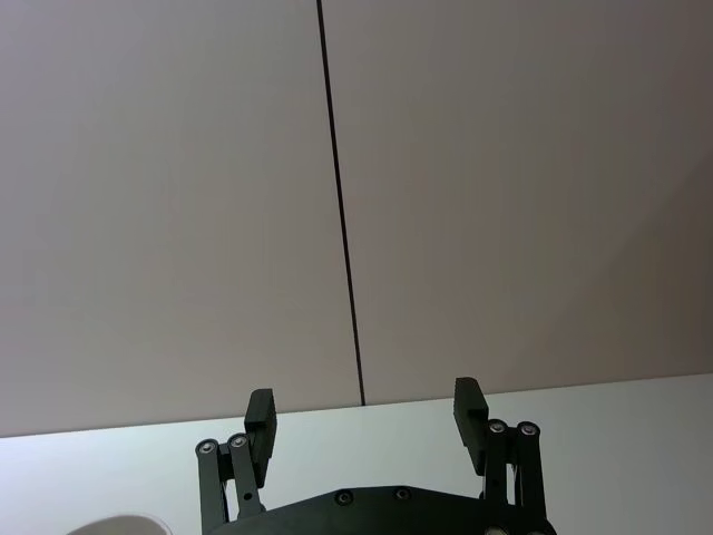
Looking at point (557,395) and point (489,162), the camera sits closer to point (489,162).
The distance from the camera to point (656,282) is 45.4 cm.
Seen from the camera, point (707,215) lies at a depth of 42.8 cm.
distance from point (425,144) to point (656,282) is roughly 28.5 cm
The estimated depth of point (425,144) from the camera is 41.3 cm.
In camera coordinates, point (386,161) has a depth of 41.9 cm.
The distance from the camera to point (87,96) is 40.1 cm.
